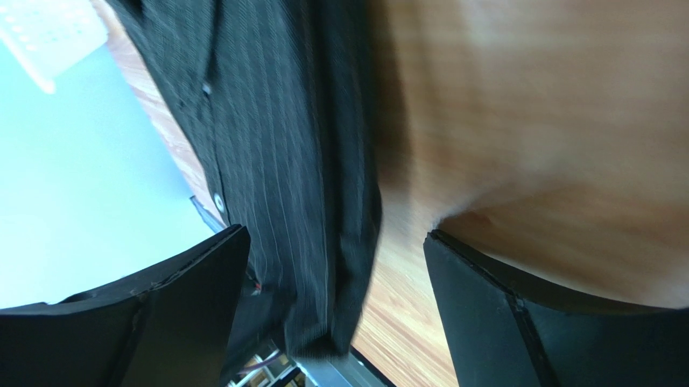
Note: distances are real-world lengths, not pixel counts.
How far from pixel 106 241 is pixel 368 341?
0.655m

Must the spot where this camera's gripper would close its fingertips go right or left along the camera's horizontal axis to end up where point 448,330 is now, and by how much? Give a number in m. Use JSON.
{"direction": "right", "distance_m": 0.039}

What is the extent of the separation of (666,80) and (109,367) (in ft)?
0.387

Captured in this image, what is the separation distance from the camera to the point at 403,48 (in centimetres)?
10.9

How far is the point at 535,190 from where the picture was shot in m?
0.101

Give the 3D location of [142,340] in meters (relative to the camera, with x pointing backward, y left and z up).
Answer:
(-0.071, 0.041, -0.031)

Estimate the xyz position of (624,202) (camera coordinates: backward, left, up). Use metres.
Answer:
(-0.084, -0.069, -0.003)

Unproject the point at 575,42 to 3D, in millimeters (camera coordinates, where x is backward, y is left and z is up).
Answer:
(-74, -50, 32)

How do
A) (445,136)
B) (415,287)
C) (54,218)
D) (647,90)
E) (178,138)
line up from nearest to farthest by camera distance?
(647,90), (445,136), (415,287), (178,138), (54,218)

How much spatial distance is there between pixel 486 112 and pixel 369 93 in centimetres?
4.0

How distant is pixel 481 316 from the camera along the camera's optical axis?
0.304 ft

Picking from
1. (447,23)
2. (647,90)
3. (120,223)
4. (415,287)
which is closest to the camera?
(647,90)

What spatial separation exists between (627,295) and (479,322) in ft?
0.141

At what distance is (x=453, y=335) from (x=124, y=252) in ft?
2.707

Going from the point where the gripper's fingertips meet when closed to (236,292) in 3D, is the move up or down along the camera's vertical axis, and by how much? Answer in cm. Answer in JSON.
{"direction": "down", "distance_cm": 2.1}

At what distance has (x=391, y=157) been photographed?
145 mm

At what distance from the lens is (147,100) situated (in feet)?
1.853

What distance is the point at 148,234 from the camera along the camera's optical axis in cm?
77.8

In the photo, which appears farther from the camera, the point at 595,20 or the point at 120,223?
the point at 120,223

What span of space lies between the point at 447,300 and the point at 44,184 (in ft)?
2.466

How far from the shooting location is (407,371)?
11.13 inches

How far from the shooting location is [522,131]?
0.094 metres

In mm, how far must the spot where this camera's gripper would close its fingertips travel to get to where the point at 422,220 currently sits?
37

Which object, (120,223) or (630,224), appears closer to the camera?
(630,224)

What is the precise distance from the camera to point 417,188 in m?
0.143

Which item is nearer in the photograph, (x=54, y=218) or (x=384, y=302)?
(x=384, y=302)

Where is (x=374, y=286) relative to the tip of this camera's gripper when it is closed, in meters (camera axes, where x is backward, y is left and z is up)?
(-0.089, -0.025, -0.048)
